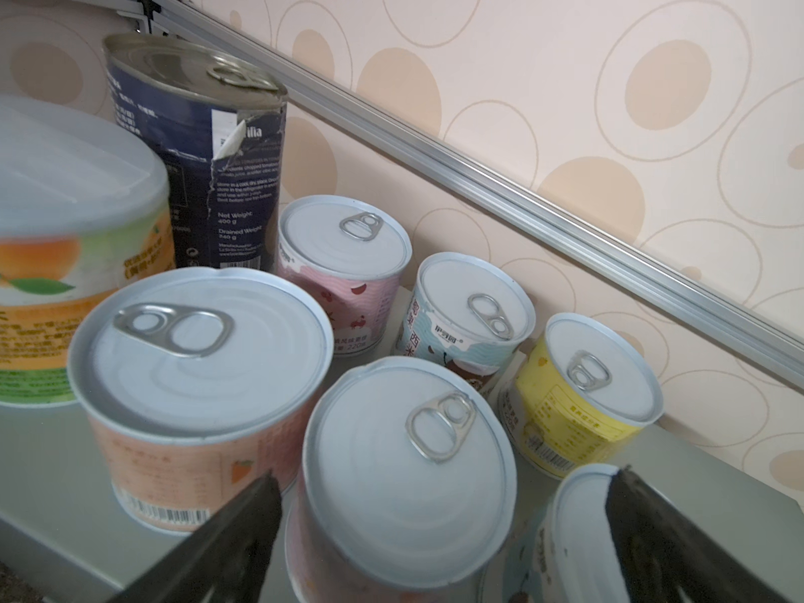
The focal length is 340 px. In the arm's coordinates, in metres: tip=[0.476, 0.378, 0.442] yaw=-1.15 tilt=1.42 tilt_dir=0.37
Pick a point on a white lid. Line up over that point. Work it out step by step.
White lid: pixel (413, 516)
Where the gripper would land: (425, 514)
Offset right in the image ≈ -0.004 m
Offset up in the image ≈ -0.002 m
Image right, in the arm's axes = (cos(yaw), sin(yaw)) = (cos(-1.15), sin(-1.15)) = (0.408, -0.913)
Image up, in the arm's axes = (-sin(yaw), cos(yaw)) = (0.913, 0.408)
Move = offset right × image right + offset up × image up = -0.004 × (0.408, -0.913) + (-0.002) × (0.913, 0.408) = (-0.003, 0.003) m
Target = tip + move = (0.476, 0.378) + (-0.003, 0.003) = (0.473, 0.381) m
Length of the move = √((-0.003)² + 0.003²) = 0.004 m
Lined up to begin with (within 0.02 m)? 0.004 < 0.02, so yes
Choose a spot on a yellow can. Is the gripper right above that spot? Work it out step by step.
Yellow can: pixel (581, 398)
Where the gripper would land: (425, 514)
Offset right in the image ≈ 0.079 m
Offset up in the image ≈ 0.062 m
Image right, in the arm's axes = (cos(yaw), sin(yaw)) = (cos(-1.15), sin(-1.15)) = (0.408, -0.913)
Image up, in the arm's axes = (-sin(yaw), cos(yaw)) = (0.913, 0.408)
Move = offset right × image right + offset up × image up = 0.079 × (0.408, -0.913) + 0.062 × (0.913, 0.408) = (0.089, -0.047) m
Target = tip + move = (0.476, 0.378) + (0.089, -0.047) = (0.565, 0.331) m
Length of the move = √(0.089² + (-0.047)²) = 0.101 m
Lined up (within 0.02 m)? 0.101 ≥ 0.02, so no
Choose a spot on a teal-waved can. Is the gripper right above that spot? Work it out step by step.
Teal-waved can: pixel (470, 317)
Where the gripper would land: (425, 514)
Offset right in the image ≈ 0.020 m
Offset up in the image ≈ 0.096 m
Image right, in the arm's axes = (cos(yaw), sin(yaw)) = (cos(-1.15), sin(-1.15)) = (0.408, -0.913)
Image up, in the arm's axes = (-sin(yaw), cos(yaw)) = (0.913, 0.408)
Move = offset right × image right + offset up × image up = 0.020 × (0.408, -0.913) + 0.096 × (0.913, 0.408) = (0.096, 0.021) m
Target = tip + move = (0.476, 0.378) + (0.096, 0.021) = (0.572, 0.399) m
Length of the move = √(0.096² + 0.021²) = 0.098 m
Lined up (within 0.02 m)? 0.098 ≥ 0.02, so no
